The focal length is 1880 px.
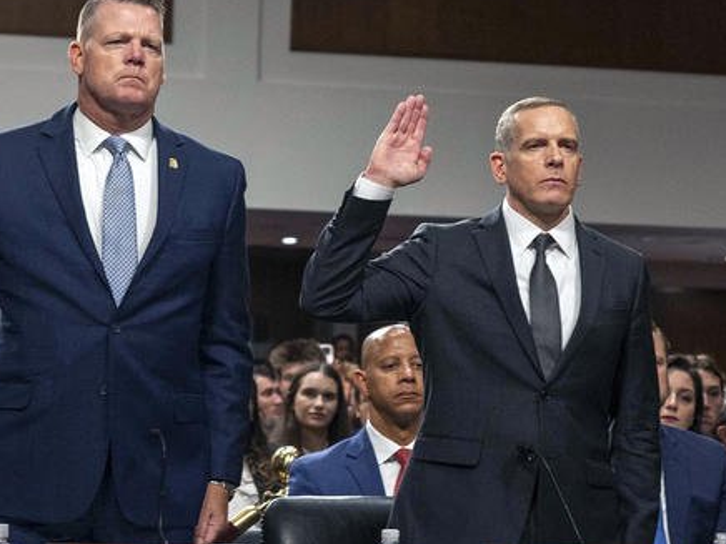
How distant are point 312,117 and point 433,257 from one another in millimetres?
7799

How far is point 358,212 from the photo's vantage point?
3417mm

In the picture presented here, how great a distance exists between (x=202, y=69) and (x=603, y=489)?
7984mm

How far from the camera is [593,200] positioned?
1174cm

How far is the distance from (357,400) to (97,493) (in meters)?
5.27

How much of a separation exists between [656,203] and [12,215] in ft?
29.2

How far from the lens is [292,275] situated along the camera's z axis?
15584 millimetres

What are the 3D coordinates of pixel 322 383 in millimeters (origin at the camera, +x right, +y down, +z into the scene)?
(-152, 417, 7021)

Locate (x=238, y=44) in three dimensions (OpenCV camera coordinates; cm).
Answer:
(-74, -136, 1120)

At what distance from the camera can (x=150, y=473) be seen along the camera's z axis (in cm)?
325

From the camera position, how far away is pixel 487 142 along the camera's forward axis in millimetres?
11525

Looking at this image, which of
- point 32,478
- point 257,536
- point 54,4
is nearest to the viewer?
point 32,478

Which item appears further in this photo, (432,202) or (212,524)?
(432,202)

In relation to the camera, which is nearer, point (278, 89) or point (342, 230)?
point (342, 230)

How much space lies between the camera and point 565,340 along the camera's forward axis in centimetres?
347

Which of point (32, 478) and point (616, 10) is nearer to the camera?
point (32, 478)

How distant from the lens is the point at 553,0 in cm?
1178

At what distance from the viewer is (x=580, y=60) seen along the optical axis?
38.5 ft

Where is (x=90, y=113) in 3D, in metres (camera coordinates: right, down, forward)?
(-0.49, -0.29, 3.38)

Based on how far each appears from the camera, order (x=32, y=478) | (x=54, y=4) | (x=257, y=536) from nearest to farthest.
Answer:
(x=32, y=478) < (x=257, y=536) < (x=54, y=4)

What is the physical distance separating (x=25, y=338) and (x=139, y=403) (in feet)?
0.74

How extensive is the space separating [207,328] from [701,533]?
1.84 metres

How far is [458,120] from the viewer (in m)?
11.5
